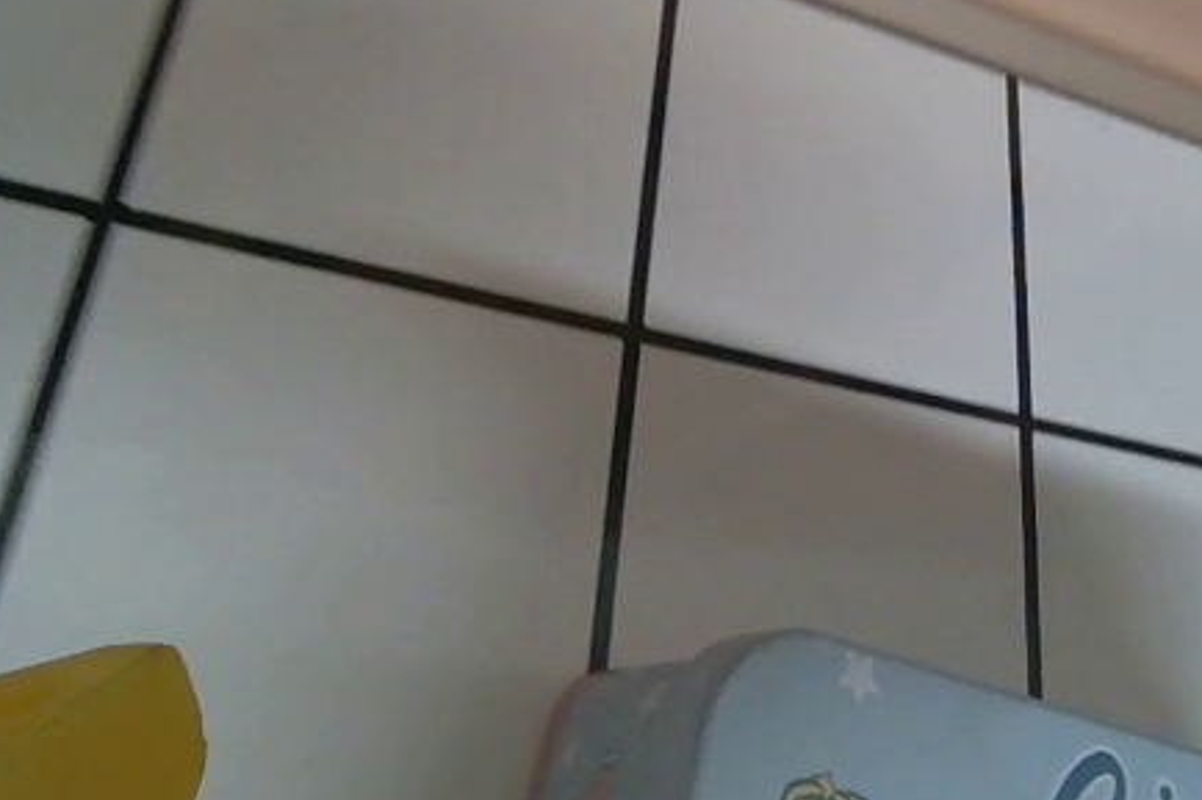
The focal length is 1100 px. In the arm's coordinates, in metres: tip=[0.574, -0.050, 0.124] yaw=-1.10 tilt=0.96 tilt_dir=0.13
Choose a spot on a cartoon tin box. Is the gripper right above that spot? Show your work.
Cartoon tin box: pixel (776, 793)
Where the gripper would land: (441, 740)
Error right in the image ≈ 0.024 m
Error up in the image ≈ -0.008 m
Image right, in the arm's axes = (cos(yaw), sin(yaw)) = (cos(-1.10), sin(-1.10)) = (0.454, -0.891)
Image up, in the arm's axes = (-sin(yaw), cos(yaw)) = (0.891, 0.454)
Move = error right × image right + error up × image up = 0.024 × (0.454, -0.891) + (-0.008) × (0.891, 0.454) = (0.004, -0.025) m
New position = tip + move = (0.574, -0.050) + (0.004, -0.025) = (0.578, -0.075) m
Length of the move = √(0.004² + (-0.025)²) = 0.025 m
Lined up (within 0.02 m)? 0.025 ≥ 0.02, so no
